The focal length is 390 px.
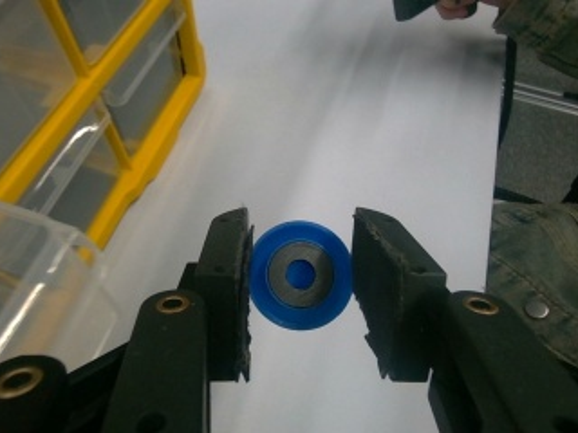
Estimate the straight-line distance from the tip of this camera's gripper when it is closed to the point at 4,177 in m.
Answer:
0.17

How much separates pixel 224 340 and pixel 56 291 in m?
0.05

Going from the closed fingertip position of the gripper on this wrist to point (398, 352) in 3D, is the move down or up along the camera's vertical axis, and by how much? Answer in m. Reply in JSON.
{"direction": "down", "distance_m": 0.019}

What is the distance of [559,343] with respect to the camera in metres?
0.35

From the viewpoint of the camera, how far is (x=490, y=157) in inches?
14.94

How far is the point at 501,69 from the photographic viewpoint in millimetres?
443

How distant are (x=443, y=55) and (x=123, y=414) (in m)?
0.49

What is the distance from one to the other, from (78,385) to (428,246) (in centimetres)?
30.8

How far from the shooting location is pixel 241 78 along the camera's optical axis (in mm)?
416

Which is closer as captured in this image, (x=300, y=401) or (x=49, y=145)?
(x=49, y=145)

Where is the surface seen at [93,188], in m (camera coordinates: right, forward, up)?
(-0.145, 0.282, 0.021)

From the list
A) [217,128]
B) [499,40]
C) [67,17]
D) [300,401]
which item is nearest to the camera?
[67,17]

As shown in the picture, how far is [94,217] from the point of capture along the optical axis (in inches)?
11.55

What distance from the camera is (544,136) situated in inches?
50.96

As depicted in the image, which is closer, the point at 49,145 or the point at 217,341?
the point at 217,341

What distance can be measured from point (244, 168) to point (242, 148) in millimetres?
24

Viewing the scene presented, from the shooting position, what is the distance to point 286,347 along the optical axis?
0.924 ft

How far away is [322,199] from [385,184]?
60 mm

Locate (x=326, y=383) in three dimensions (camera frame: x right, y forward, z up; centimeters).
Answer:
(2.5, 27.2, -11.5)

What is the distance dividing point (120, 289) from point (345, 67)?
12.69 inches

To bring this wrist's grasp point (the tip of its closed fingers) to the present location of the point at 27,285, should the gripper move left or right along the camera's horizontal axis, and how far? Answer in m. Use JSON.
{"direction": "left", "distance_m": 0.068}

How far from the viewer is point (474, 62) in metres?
0.45

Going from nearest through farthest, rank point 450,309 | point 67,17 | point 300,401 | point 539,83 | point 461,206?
1. point 450,309
2. point 67,17
3. point 300,401
4. point 461,206
5. point 539,83

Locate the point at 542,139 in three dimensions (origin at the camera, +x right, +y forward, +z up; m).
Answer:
(0.806, 1.285, 0.245)

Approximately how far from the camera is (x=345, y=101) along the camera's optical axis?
40.7cm

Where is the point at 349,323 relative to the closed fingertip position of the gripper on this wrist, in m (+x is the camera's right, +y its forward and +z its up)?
(0.041, 0.180, -0.072)

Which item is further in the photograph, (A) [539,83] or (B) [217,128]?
(A) [539,83]
